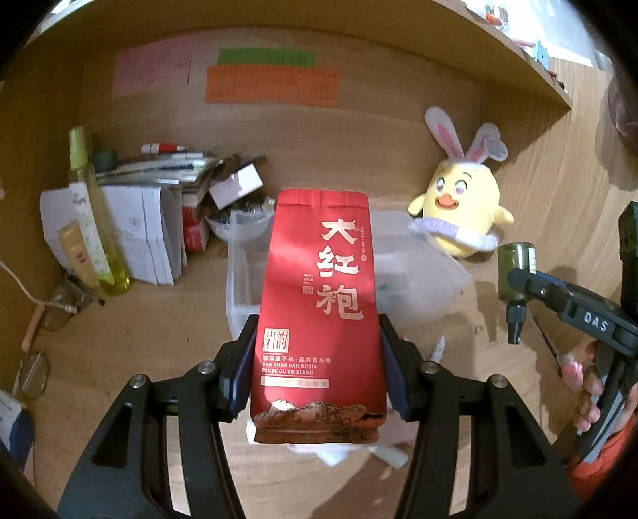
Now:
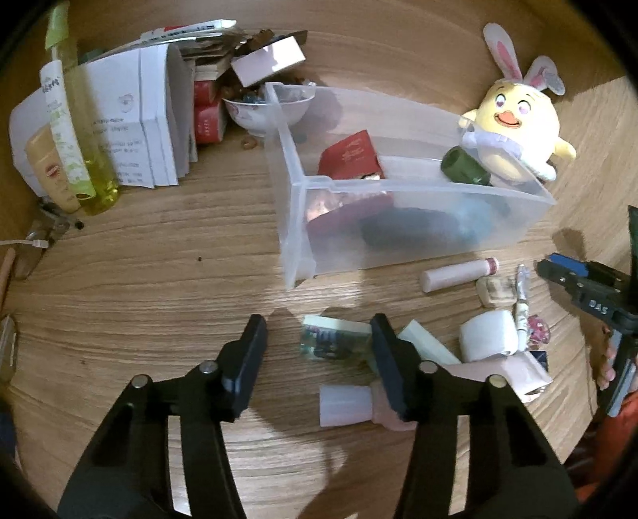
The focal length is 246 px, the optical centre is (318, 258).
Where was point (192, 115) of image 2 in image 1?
[182, 231]
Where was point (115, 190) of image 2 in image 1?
[127, 280]
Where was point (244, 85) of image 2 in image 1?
[219, 207]
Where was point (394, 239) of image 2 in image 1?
hidden
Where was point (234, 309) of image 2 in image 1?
hidden
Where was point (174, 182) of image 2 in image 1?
[171, 282]
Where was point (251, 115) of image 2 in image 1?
[224, 232]
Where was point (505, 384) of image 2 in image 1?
on the gripper
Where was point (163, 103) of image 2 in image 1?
[161, 231]
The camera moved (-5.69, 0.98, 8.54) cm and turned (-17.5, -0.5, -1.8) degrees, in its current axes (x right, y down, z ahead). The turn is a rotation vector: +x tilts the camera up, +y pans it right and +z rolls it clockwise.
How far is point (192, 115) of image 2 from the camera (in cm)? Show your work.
Same point in image 1: (182, 231)
Lens distortion: too large to triangulate
Depth ≈ 18.5 cm
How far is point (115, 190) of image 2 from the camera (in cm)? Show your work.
Same point in image 1: (127, 280)
Lens distortion: too large to triangulate
Depth ≈ 17.5 cm
